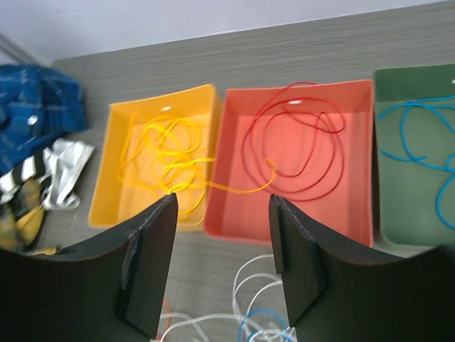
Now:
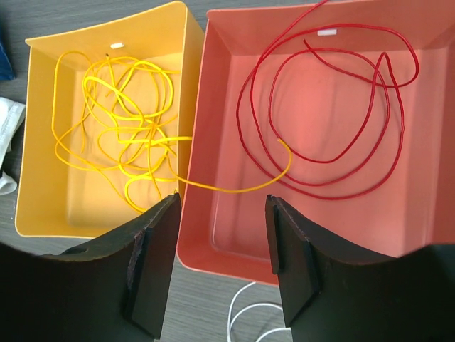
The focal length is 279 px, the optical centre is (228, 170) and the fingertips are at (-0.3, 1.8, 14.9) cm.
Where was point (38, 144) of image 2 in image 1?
[108, 169]
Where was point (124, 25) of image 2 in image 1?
[173, 97]
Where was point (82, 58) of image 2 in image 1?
[143, 116]
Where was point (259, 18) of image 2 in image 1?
[255, 94]
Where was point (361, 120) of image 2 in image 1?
[318, 153]
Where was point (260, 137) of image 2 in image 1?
[256, 163]
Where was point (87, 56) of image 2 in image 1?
[146, 115]
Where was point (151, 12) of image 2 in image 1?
[192, 90]
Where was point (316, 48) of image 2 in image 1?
[289, 111]
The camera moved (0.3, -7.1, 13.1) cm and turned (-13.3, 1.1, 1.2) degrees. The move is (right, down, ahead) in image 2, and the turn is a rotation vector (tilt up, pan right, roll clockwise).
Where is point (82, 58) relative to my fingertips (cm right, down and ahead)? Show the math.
Match in image 1: (143, 116)
Lens distortion: small
Corrected for the turn = (143, 116) rotated by (13.3, -1.1, -1.2) degrees = (128, 46)
Disparity in x = 128 - 82 = 46 px
Pixels from centre = 128 - 228 = -100 px
Depth = (focal length * move right - pixels from centre * move ahead) / disparity = (279 * 0.3 - (-100) * 13.1) / 46 = (83.7 - (-1310)) / 46 = 1393.7 / 46 = 30.3 cm
Right of the camera ~ -16.1 cm
Down from the camera ~ -12.3 cm
Offset = (right, down, depth) - fingertips = (-16.1, -12.3, 30.3) - (-0.3, 1.8, 14.9) = (-15.8, -14.1, 15.4) cm
If I closed now, would that point be between the fingertips? no
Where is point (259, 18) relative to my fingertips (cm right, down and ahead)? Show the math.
Match in image 1: (255, 94)
Lens distortion: small, but the point shifts too little to triangulate reliably
Depth ~ 20.9 cm
Right of the camera = (x - centre x) * depth / focal length = (259 - 228) * 20.9 / 279 = 2.3 cm
Down from the camera = (y - centre y) * depth / focal length = (18 - 170) * 20.9 / 279 = -11.4 cm
Offset = (right, down, depth) - fingertips = (2.3, -11.4, 20.9) - (-0.3, 1.8, 14.9) = (2.6, -13.2, 6.0) cm
If I closed now, would that point be between the fingertips? no
